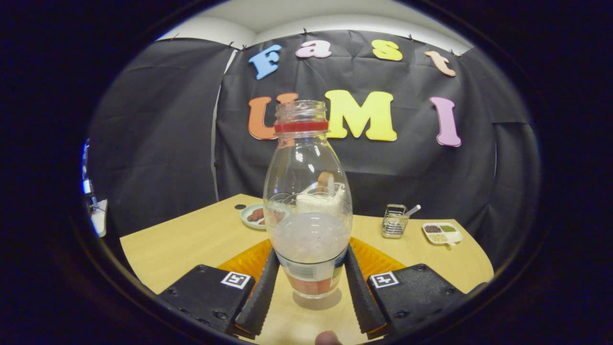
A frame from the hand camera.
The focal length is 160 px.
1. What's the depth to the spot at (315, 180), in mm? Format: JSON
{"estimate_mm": 90}
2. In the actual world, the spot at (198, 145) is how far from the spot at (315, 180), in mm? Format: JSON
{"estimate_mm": 1060}
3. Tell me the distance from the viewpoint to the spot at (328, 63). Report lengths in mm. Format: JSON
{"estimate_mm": 654}
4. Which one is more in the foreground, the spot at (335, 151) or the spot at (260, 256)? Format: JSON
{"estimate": "spot at (260, 256)"}
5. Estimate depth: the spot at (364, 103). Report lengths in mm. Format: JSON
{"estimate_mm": 624}
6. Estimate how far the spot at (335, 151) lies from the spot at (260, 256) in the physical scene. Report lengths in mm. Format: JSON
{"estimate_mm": 640}
